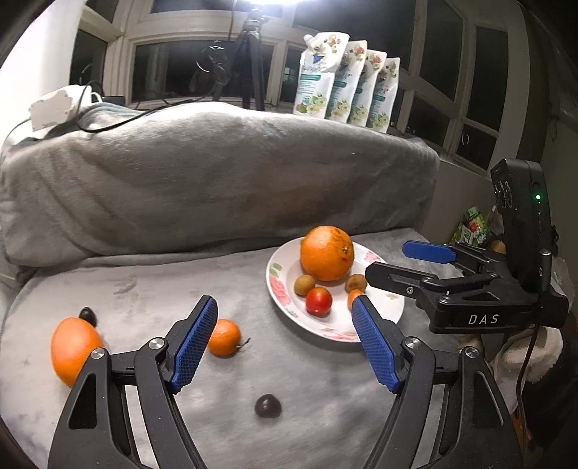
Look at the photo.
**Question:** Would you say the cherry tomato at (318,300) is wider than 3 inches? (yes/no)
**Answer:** no

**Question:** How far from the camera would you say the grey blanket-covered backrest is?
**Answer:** around 9.2 inches

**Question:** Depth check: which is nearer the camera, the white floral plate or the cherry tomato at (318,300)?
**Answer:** the cherry tomato

